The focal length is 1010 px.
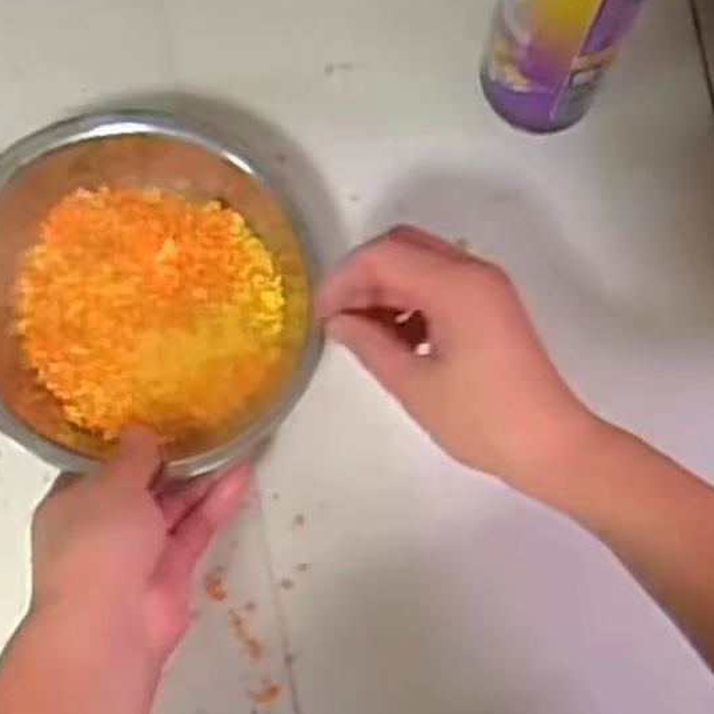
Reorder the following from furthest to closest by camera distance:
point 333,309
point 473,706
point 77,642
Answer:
point 473,706, point 333,309, point 77,642

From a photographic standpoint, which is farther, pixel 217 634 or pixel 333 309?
pixel 217 634

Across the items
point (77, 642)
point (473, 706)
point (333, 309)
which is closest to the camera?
point (77, 642)

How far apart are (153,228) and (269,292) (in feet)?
0.220

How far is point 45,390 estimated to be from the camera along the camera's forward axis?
20.94 inches

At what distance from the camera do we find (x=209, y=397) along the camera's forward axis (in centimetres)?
53.3

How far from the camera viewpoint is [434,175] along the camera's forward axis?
22.73 inches

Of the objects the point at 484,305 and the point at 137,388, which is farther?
the point at 137,388

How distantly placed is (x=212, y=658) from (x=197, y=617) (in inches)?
0.90

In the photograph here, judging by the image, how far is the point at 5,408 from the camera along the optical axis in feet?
1.665

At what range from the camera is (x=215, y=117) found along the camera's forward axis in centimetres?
55.9

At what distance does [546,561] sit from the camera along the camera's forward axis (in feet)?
1.767

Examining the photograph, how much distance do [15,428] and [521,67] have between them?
11.88 inches

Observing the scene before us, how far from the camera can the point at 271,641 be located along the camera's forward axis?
1.719 ft

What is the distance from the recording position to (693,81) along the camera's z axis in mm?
596

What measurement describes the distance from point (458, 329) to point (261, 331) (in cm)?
15.4

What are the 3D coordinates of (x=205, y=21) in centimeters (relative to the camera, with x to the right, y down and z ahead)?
(-7.8, -17.6, 59.7)

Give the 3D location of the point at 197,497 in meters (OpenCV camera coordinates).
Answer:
(-0.075, 0.069, 0.496)

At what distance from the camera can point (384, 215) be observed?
56.6 centimetres

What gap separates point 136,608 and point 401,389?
135 millimetres

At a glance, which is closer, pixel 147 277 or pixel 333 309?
pixel 333 309

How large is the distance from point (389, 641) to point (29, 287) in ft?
0.837

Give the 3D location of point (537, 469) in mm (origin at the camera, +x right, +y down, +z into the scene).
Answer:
(71, 44, 391)
